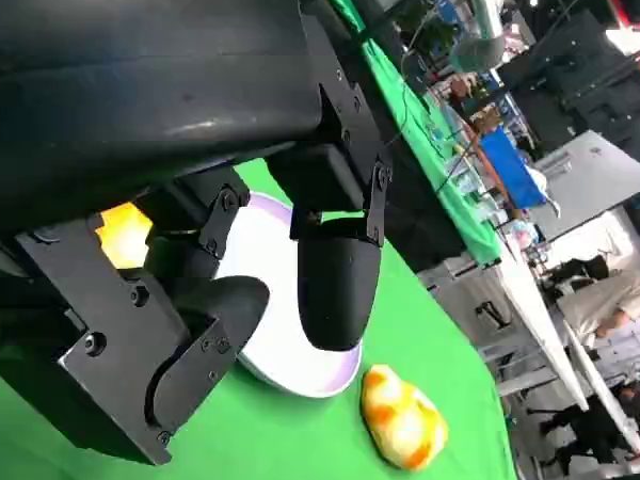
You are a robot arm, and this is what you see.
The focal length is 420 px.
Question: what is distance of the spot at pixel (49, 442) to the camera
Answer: Depth: 19.0 cm.

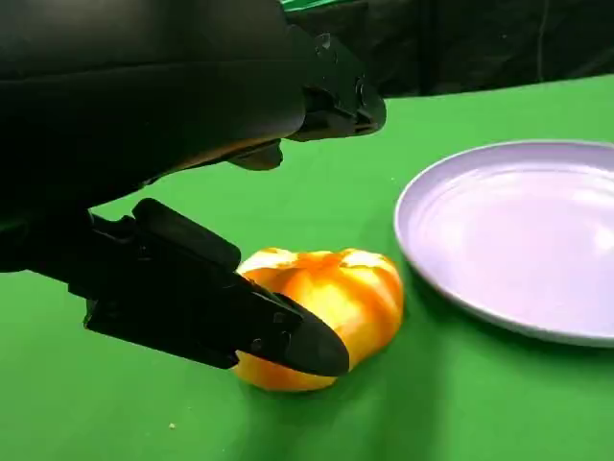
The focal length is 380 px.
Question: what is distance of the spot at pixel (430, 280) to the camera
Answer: Depth: 21.5 cm.

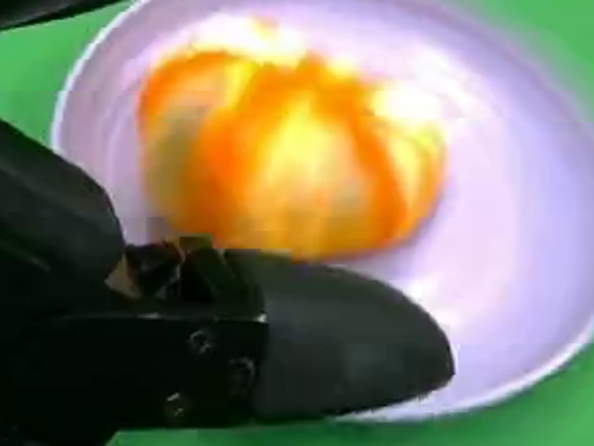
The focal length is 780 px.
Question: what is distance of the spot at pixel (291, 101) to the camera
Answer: Depth: 23.2 cm.

